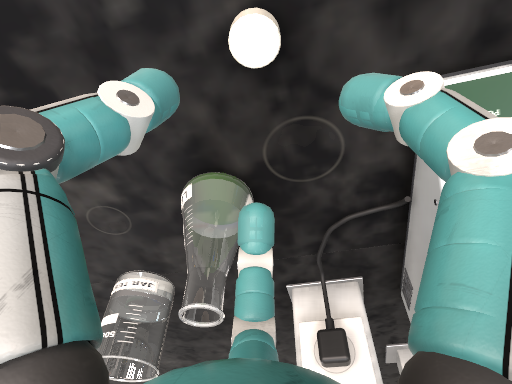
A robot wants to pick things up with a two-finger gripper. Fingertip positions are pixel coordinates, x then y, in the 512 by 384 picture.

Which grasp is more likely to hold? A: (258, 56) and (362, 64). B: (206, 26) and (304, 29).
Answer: B

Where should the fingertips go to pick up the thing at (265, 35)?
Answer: [[215, 33], [294, 38]]

